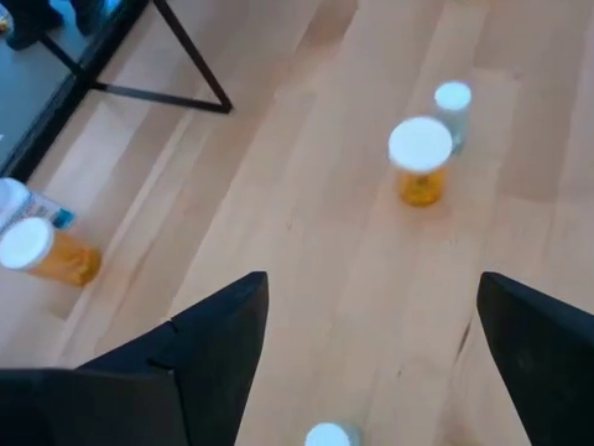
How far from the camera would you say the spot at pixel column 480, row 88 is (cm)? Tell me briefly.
From the lens, the spot at pixel column 480, row 88 is about 36.3 cm away.

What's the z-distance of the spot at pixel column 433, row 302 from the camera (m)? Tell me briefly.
The distance from the camera to the spot at pixel column 433, row 302 is 0.299 m.

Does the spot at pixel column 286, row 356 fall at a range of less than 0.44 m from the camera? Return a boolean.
True

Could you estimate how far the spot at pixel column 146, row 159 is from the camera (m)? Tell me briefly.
The camera is separated from the spot at pixel column 146, row 159 by 0.441 m.

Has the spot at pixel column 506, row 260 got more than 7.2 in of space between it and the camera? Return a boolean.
True

